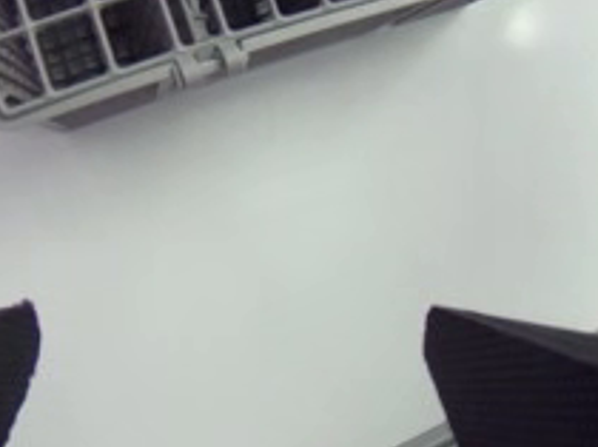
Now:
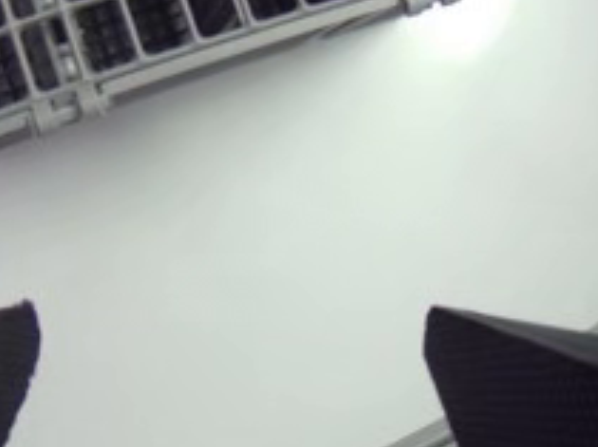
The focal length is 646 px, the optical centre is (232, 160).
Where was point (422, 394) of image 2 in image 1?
hidden
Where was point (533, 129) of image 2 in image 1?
[580, 115]
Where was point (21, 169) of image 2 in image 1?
[106, 145]
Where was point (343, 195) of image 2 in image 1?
[411, 173]
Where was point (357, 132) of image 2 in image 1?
[423, 114]
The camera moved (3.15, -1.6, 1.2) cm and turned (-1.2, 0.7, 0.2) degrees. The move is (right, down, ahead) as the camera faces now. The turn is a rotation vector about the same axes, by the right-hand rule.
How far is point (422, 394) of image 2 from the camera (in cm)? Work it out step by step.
Same point in image 1: hidden, so can't triangulate
Estimated depth ≈ 29.7 cm
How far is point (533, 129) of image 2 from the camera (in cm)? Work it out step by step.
Same point in image 1: (580, 115)
Lens distortion: too large to triangulate
Estimated depth ≈ 30.4 cm
